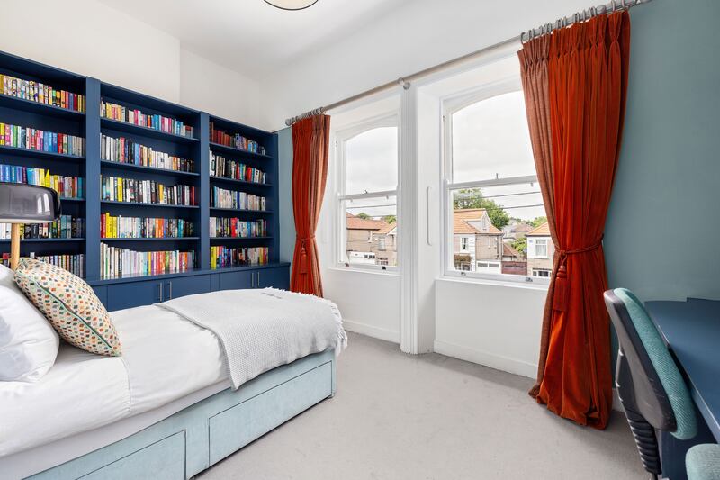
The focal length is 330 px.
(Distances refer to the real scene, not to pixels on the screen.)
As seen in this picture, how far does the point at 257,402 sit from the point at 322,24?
3.32 metres

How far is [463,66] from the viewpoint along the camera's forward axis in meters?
2.63

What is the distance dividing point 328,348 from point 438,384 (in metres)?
0.90

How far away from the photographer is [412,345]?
298 centimetres

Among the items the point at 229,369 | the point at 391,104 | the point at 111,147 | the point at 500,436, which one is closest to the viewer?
the point at 229,369

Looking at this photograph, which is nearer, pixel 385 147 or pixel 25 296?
pixel 25 296

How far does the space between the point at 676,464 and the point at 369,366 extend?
1.83 m

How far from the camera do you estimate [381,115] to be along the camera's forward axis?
3.63m

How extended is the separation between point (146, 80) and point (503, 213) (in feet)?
12.0

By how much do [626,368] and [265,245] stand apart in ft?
12.8

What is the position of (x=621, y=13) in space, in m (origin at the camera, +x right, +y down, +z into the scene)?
(1.51, -1.30, 1.91)

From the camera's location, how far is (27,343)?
107 centimetres

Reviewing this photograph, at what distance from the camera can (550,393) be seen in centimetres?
205

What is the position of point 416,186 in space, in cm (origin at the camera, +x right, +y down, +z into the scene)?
(50, -47, 294)

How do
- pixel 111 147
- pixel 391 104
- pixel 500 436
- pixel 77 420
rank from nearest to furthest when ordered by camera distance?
1. pixel 77 420
2. pixel 500 436
3. pixel 111 147
4. pixel 391 104

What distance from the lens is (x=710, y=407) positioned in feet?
2.43

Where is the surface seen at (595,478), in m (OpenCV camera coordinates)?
(1.05, 1.06, 1.47)

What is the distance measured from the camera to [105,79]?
3037 mm

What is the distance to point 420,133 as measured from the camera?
9.67 ft

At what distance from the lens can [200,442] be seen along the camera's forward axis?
1456 mm

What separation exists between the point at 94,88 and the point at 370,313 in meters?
3.17

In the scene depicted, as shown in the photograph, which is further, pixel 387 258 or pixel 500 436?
pixel 387 258
